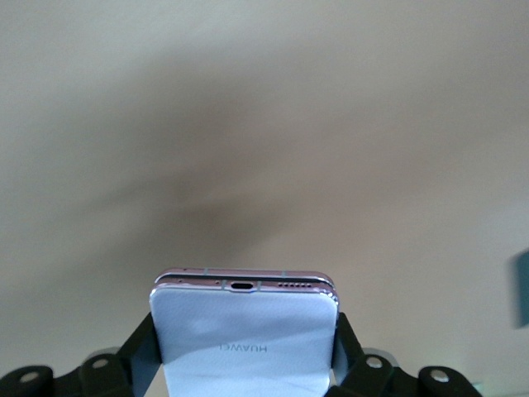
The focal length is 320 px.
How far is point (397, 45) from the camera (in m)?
0.255
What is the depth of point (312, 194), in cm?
30.0
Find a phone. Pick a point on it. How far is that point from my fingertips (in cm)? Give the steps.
Where the fingertips would meet: pixel (246, 323), depth: about 16.4 cm
Phone: pixel (241, 332), depth: about 13.6 cm
Forward = object depth - fingertip depth = 13.6 - 16.4 = -2.8 cm
Right of the fingertips: about 0.0 cm
Down from the fingertips: about -0.7 cm
Distance = sqrt(forward^2 + right^2 + down^2) = sqrt((-2.8)^2 + 0.0^2 + (-0.7)^2) = 2.9 cm
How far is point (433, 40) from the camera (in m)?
0.260
